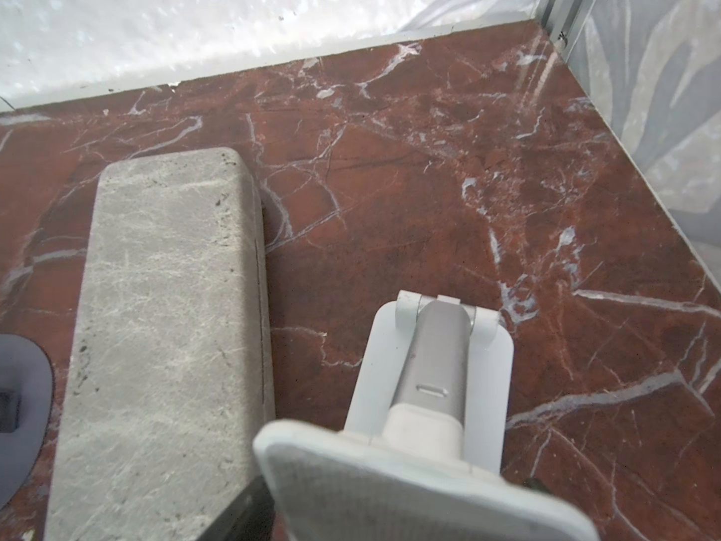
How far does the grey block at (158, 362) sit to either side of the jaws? The left/right gap between the gripper fingers and the grey block at (158, 362) measures 8.9 centimeters left.
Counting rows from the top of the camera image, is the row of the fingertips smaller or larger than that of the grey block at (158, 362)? The row number is larger for the fingertips.
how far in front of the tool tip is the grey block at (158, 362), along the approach To be level with the grey block at (158, 362), the gripper must still advance 4.1 centimeters.
